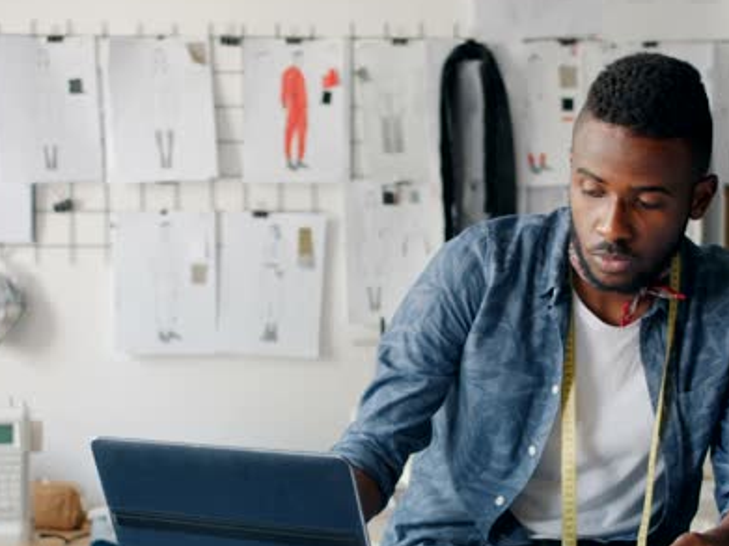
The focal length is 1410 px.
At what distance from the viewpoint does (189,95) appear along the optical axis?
3.58 m

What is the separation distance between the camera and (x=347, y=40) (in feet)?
11.8

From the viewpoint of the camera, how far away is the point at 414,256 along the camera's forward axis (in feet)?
11.9

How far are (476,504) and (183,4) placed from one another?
2009 millimetres

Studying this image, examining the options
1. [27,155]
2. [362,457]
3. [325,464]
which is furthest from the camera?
[27,155]

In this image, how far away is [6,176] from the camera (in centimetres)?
352

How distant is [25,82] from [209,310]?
0.73 metres

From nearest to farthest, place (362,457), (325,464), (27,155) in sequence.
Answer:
1. (325,464)
2. (362,457)
3. (27,155)

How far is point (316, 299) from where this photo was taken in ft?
11.8

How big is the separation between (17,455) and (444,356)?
1.08 metres

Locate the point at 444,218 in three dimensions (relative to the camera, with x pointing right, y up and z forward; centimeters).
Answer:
(20, 14, 359)

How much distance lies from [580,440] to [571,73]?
6.18 feet

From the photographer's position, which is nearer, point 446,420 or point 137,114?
point 446,420

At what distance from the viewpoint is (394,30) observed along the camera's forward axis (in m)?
3.62

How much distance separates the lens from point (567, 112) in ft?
12.0

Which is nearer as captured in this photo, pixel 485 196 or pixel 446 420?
pixel 446 420

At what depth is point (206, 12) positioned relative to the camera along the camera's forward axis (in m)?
3.59

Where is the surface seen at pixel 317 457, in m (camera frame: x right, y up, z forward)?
(-0.04, -0.18, 1.35)

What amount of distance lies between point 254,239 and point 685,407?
5.96ft

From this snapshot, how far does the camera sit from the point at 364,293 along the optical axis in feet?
11.8

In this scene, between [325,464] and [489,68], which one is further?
[489,68]

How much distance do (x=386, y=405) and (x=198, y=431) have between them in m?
1.77

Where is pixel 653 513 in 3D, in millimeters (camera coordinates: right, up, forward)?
(398, -331, 1935)
